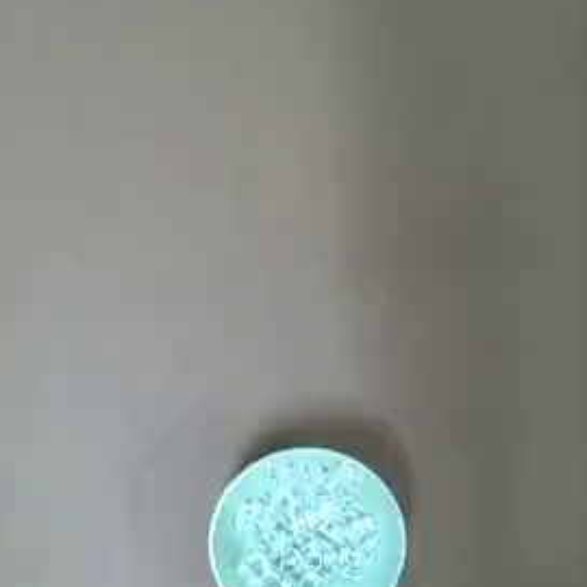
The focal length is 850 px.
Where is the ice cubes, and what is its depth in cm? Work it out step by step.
Pixel: (307, 533)
Edges: (239, 556), (362, 502)
Span in the image = √((362 - 239)² + (556 - 502)²) = 134 px
Real span ≈ 9.7 cm
Distance from the camera = focal length × real span / span in the image = 850 × 9.7 / 134 = 61.5 cm
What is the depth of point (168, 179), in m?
0.612
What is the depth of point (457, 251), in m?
0.615
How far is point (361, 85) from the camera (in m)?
0.605
